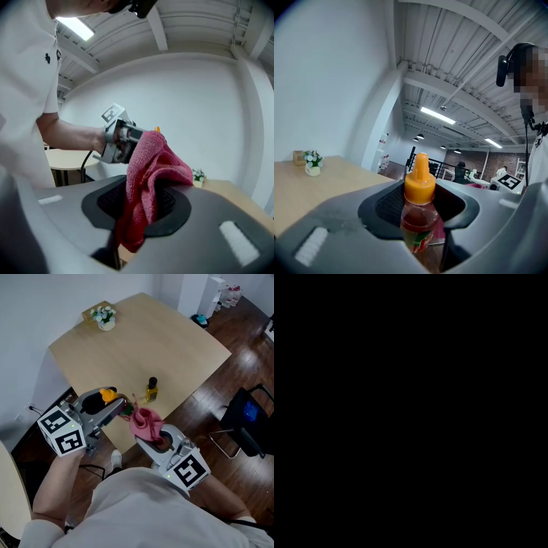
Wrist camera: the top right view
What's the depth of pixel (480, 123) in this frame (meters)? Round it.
about 2.6 meters

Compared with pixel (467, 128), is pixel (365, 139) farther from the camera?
no

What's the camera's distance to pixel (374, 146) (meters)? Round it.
about 1.6 meters

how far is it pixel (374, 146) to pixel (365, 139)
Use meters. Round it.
about 0.4 meters

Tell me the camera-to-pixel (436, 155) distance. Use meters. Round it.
about 4.6 meters

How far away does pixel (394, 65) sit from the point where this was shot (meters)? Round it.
about 1.3 meters

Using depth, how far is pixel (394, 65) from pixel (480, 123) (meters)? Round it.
about 3.5 meters

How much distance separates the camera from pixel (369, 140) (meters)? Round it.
about 1.3 meters

